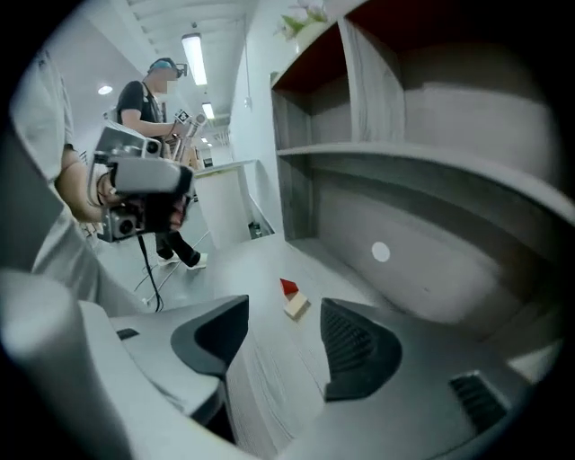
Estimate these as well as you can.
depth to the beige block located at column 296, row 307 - 11.3 inches
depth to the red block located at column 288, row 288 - 13.3 inches
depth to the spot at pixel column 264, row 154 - 37.7 inches
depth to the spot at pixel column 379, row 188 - 9.8 inches
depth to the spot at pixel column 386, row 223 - 10.0 inches
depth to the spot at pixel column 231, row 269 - 17.0 inches
